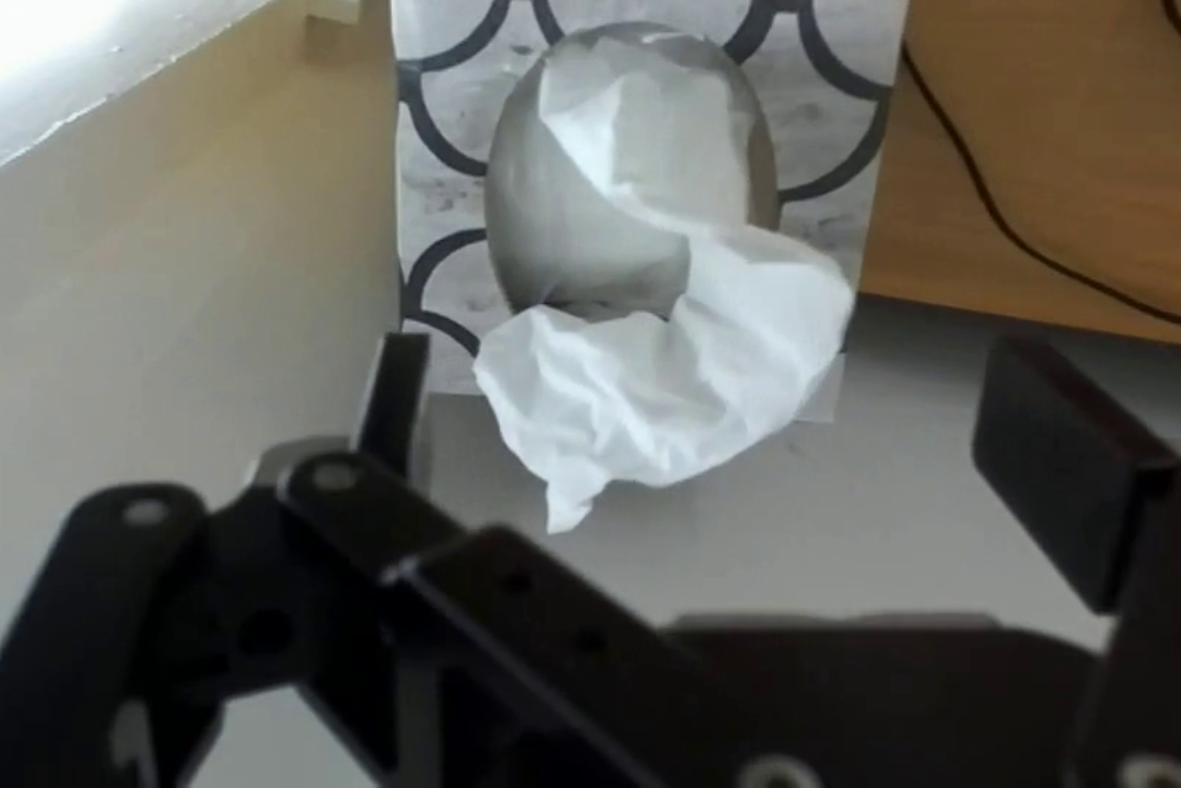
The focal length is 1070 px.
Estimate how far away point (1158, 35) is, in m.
0.346
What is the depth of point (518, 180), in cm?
24.9
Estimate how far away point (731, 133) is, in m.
0.221
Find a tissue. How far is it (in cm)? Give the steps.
Pixel: (651, 373)
Endpoints: (538, 88), (726, 459)
Span in pixels = √((726 - 538)² + (459 - 88)²) = 416 px
Real span ≈ 9.0 cm
Distance from the camera = focal length · real span / span in pixels = 1070 · 9.0 / 416 = 23.1 cm
